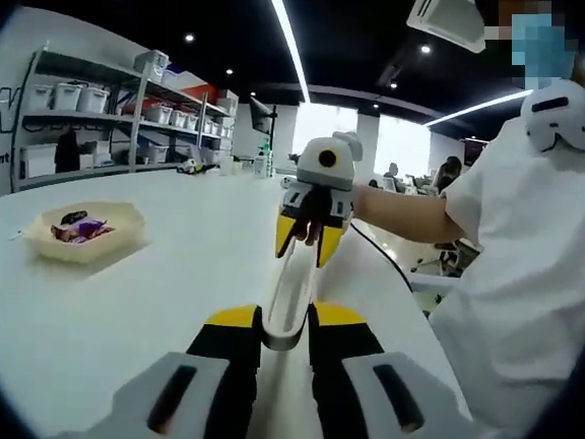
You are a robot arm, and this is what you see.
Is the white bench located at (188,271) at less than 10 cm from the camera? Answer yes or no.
No.

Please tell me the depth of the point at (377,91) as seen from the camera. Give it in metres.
4.01 m.

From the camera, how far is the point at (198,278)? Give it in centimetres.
20 cm.

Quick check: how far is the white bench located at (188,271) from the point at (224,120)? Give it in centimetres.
480 cm.

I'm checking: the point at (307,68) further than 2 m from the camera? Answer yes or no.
Yes.

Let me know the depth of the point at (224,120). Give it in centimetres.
422 cm.

